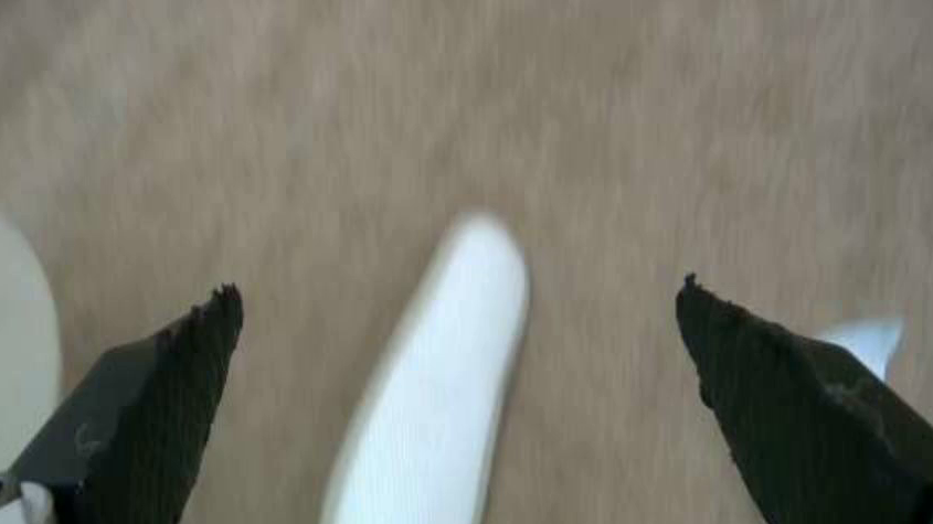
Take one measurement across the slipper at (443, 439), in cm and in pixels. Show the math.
Real span ≈ 9.8 cm
Edges: (351, 419), (494, 451)
Span in pixels = √((494 - 351)² + (451 - 419)²) = 147 px
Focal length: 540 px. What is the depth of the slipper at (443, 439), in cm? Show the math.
Distance = focal length · real span / span in pixels = 540 · 9.8 / 147 = 36.0 cm
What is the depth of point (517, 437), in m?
0.381
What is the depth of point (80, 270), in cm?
49.1
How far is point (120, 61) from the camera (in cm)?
57.5
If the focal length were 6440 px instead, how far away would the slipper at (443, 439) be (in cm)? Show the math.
Distance = focal length · real span / span in pixels = 6440 · 9.8 / 147 = 429.3 cm
